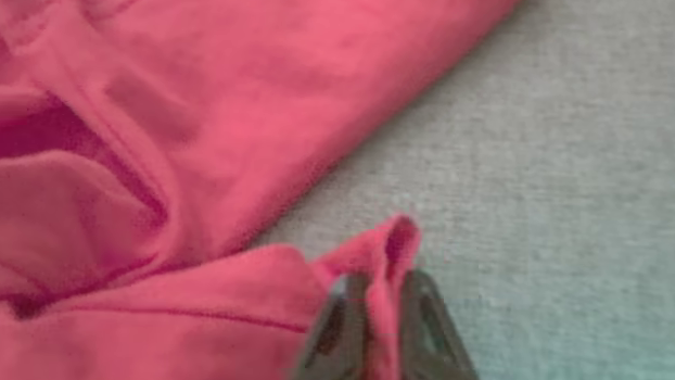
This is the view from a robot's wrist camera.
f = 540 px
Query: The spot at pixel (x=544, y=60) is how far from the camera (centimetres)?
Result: 13.6 cm
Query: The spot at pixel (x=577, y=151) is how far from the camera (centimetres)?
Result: 11.6 cm
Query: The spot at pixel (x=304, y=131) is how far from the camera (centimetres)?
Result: 12.1 cm
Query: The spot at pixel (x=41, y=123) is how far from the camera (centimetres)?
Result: 13.0 cm
